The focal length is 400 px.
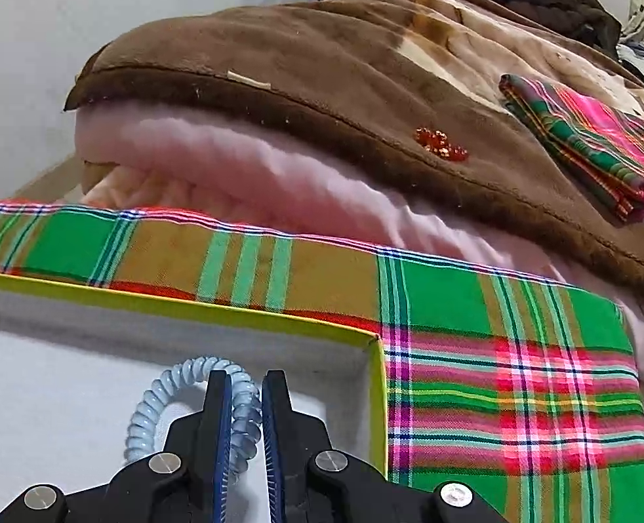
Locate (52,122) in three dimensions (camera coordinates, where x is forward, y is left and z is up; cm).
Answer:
(84.1, 68.5, 38.2)

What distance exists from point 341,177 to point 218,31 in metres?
0.22

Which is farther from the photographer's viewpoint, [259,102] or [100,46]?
[100,46]

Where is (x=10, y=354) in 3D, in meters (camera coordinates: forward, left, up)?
(0.139, 0.138, -0.042)

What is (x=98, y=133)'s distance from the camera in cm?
34.0

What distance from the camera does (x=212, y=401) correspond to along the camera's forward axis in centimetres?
9.6

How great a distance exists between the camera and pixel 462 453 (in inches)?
5.52

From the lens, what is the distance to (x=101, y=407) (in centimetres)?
13.2

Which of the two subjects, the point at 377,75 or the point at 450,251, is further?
the point at 377,75

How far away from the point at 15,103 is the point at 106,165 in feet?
2.22

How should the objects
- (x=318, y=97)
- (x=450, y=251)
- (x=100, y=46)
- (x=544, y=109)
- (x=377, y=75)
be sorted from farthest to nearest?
(x=100, y=46) > (x=544, y=109) > (x=377, y=75) > (x=318, y=97) > (x=450, y=251)

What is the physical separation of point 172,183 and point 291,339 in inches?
10.07

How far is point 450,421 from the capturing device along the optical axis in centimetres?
14.9

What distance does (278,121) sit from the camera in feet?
1.00

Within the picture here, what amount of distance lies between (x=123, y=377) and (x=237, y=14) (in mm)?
434

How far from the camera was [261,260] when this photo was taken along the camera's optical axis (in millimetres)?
192

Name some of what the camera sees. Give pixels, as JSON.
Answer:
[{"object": "pale blue coil bracelet", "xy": [157, 400]}]

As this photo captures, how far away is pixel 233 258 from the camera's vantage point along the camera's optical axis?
19.1 centimetres
